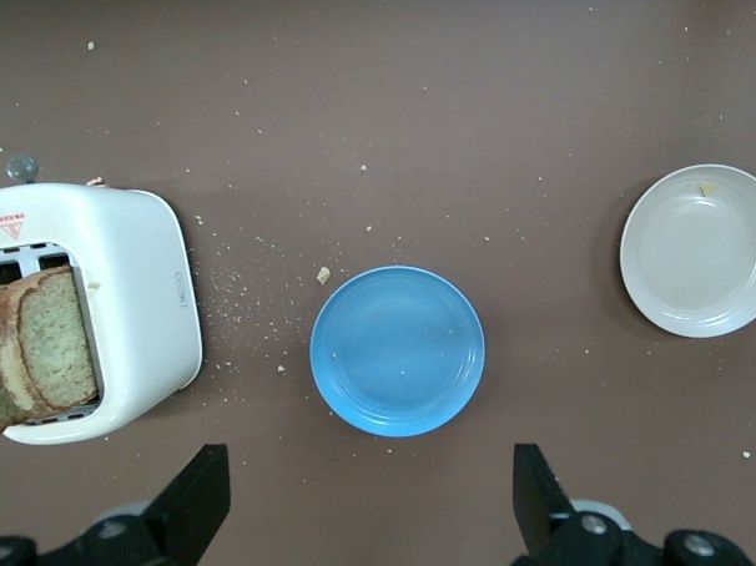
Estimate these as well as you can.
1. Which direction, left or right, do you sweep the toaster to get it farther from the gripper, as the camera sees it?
Left.
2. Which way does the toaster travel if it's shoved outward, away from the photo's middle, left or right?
Left.
